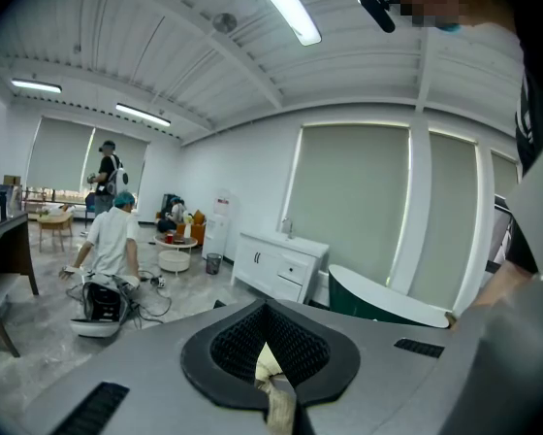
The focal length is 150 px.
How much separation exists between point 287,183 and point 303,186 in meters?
0.23

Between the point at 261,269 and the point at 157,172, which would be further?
the point at 157,172

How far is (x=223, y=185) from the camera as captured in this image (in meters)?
2.80

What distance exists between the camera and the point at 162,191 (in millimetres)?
3827

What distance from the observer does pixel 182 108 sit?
237.5cm

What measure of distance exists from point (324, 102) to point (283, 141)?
0.83m

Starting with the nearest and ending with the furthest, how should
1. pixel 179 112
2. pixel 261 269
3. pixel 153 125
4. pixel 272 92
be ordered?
pixel 261 269, pixel 272 92, pixel 179 112, pixel 153 125

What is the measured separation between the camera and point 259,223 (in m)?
2.27

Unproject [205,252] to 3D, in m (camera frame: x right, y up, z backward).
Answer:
(-1.167, -0.617, -2.379)

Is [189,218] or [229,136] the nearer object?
[189,218]

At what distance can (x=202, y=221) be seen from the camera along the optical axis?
2.90 meters

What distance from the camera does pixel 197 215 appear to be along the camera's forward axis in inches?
115.20

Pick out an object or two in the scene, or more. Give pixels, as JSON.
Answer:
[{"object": "clothing", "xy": [281, 412]}]

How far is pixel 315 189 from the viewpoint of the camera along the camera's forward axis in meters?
1.97

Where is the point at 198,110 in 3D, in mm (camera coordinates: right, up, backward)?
(-1475, 2268, -2503)

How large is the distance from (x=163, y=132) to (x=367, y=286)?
5707 millimetres

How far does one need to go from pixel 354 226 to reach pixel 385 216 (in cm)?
39.0

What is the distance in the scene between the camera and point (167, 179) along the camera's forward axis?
3881 millimetres
